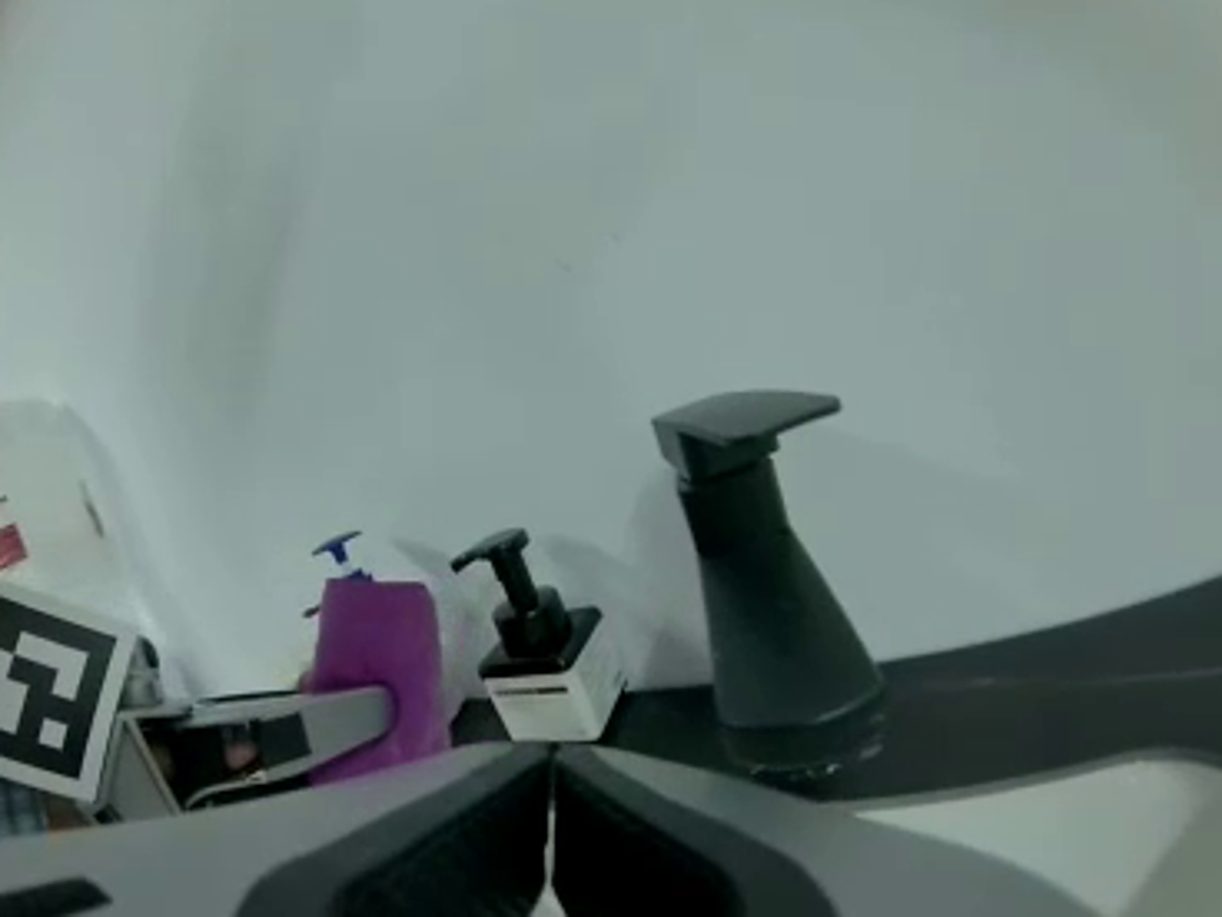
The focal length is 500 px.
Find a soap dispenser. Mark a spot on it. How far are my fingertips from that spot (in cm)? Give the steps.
Where the fingertips would meet: at (512, 732), depth ≈ 10.7 cm
Soap dispenser: at (556, 679), depth ≈ 29.2 cm
Forward = object depth − fingertip depth = 29.2 − 10.7 = 18.5 cm
Right of the fingertips ≈ 1.4 cm
Down from the fingertips ≈ 5.7 cm
Distance = √(forward² + right² + down²) = √(18.5² + 1.4² + 5.7²) = 19.4 cm
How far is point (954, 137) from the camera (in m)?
0.170
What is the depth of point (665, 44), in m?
0.210
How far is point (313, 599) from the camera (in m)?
0.471
